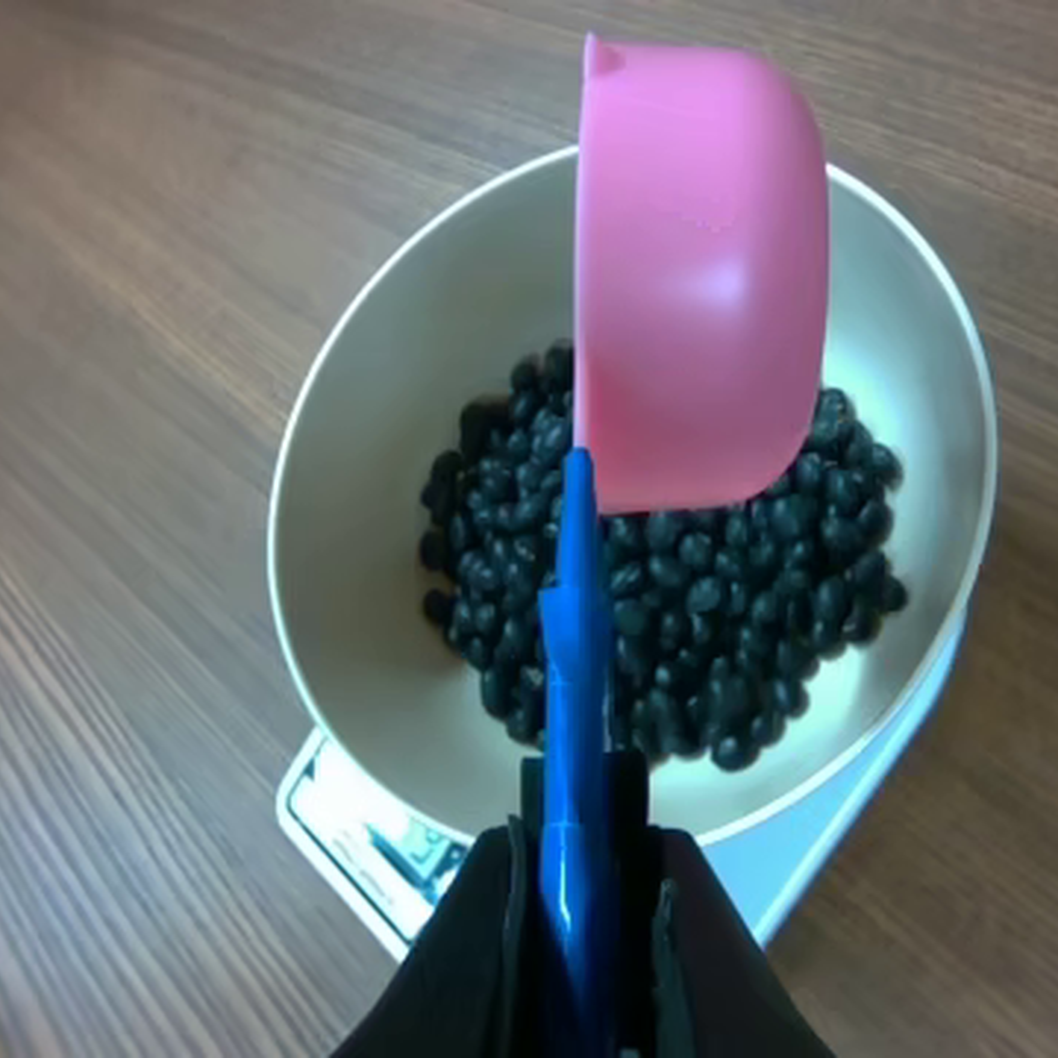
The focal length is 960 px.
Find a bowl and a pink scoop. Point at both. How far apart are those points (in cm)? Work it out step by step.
Bowl: pixel (462, 307), depth ≈ 26.1 cm
Pink scoop: pixel (703, 210), depth ≈ 13.4 cm
Difference across the image ≈ 5.4 cm
Depth difference = 26.1 − 13.4 = 12.7 cm
Straight-line distance = √(difference across the image² + depth difference²) = √(5.4² + 12.7²) = 13.8 cm
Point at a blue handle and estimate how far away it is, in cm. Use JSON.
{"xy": [574, 603], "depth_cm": 9.6}
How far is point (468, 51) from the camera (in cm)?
41.0
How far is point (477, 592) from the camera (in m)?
0.261
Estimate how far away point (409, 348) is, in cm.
26.0
